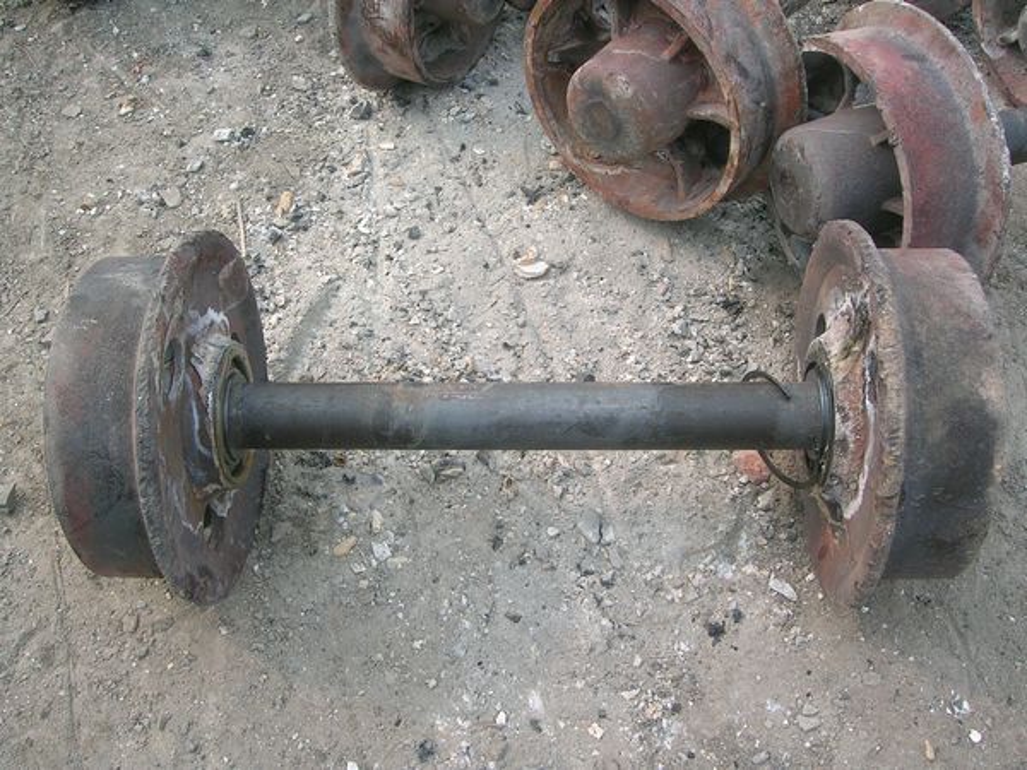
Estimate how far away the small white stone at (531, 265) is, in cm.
127.8
